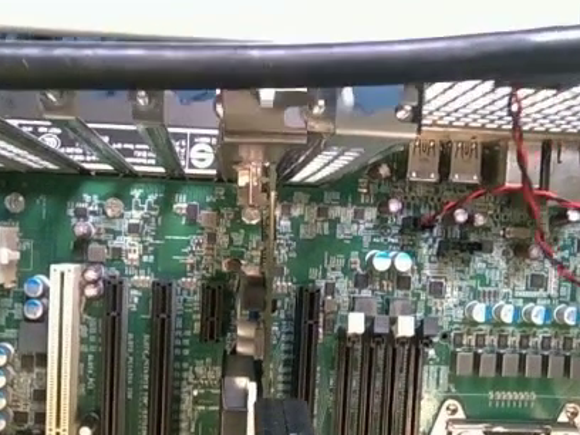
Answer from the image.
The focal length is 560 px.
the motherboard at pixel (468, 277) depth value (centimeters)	25.2
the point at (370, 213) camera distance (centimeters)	24.7
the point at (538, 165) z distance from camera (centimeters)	22.8
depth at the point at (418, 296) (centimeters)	24.8
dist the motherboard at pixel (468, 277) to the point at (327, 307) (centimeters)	6.4
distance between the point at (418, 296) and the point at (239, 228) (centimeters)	8.4
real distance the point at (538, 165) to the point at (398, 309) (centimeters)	7.8
